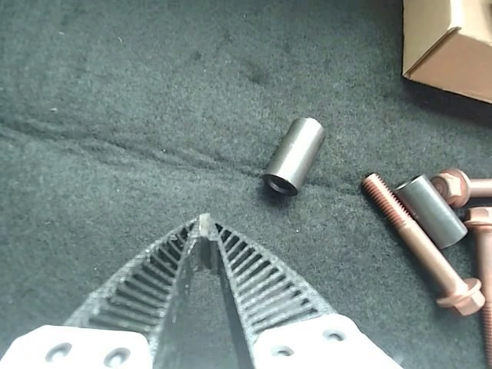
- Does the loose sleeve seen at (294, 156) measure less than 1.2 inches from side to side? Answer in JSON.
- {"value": true}
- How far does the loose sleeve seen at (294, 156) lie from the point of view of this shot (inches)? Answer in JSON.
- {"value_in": 6.0}
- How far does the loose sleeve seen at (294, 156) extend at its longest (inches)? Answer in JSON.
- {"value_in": 1.5}
